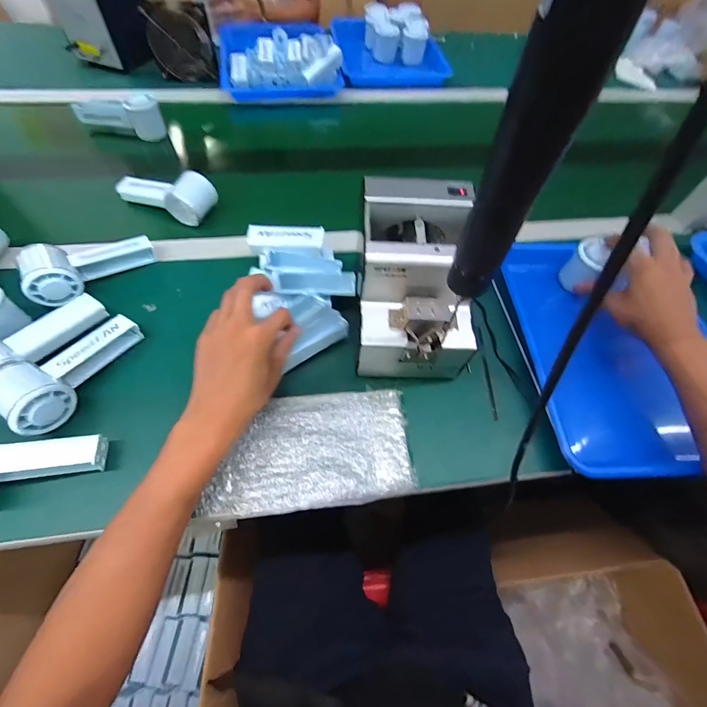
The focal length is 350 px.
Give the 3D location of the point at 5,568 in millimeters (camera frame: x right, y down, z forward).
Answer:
(-575, 356, 581)

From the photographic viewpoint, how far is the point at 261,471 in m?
0.368

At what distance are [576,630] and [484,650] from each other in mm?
521

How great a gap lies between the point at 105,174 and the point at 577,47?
121.3 centimetres

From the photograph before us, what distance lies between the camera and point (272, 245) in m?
0.470

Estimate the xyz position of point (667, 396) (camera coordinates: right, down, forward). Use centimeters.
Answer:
(36.6, 5.0, 41.0)

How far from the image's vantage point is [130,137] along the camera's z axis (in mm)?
660

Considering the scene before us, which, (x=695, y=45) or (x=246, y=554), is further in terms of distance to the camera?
(x=695, y=45)

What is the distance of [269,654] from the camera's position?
43.8 cm

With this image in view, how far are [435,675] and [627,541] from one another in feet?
1.906

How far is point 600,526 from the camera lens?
0.746m

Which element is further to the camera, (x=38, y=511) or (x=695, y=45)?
(x=695, y=45)

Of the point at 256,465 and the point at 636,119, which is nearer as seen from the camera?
the point at 256,465

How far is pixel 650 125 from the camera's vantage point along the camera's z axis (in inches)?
39.17

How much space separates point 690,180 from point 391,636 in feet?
2.688

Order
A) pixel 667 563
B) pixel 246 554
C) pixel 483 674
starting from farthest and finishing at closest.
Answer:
pixel 667 563
pixel 246 554
pixel 483 674

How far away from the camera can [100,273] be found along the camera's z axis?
0.473m

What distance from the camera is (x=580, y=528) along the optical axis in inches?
30.27

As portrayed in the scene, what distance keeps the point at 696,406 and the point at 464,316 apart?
243 mm

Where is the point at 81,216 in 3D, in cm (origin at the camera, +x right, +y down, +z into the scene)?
(-78.4, -39.6, 101.6)

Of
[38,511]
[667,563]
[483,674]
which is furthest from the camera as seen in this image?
[667,563]

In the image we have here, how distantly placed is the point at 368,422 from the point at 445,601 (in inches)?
11.10

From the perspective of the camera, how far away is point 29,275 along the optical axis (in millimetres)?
424
